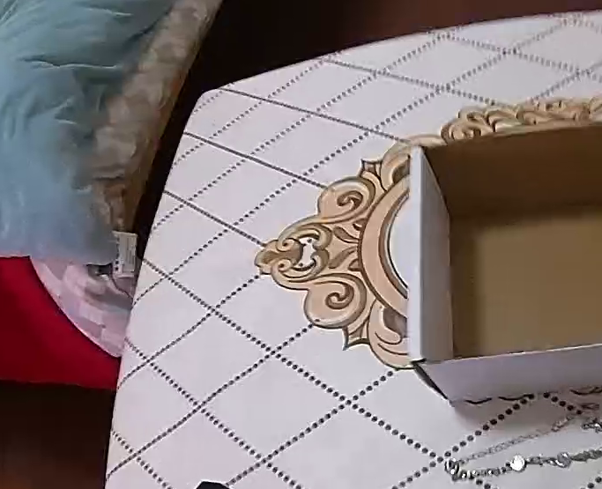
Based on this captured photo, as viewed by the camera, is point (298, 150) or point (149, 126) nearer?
point (298, 150)

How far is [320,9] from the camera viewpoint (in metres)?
1.40

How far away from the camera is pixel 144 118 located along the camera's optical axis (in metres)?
0.64

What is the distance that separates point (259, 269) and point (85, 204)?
0.22 m

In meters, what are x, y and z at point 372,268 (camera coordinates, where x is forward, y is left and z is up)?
(0.338, -0.045, -0.015)

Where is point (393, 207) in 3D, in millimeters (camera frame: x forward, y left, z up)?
(355, -61, 25)

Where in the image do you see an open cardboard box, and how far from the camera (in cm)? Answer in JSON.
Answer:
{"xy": [597, 251], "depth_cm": 27.4}

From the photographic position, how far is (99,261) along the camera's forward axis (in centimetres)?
52.9

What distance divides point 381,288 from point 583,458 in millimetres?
156

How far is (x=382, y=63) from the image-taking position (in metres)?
0.44

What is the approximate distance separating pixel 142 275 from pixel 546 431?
32.7 centimetres

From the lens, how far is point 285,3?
1492 millimetres

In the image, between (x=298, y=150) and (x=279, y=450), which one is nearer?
(x=279, y=450)

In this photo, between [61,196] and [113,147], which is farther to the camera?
[113,147]

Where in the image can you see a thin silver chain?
(535,454)

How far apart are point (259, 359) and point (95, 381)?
48.6 cm

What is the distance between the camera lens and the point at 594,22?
37.5 centimetres

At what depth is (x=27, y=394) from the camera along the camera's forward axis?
1.13m

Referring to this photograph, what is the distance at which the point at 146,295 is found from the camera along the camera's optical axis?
1.372 feet

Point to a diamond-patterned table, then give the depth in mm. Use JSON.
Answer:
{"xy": [279, 304], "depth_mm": 355}
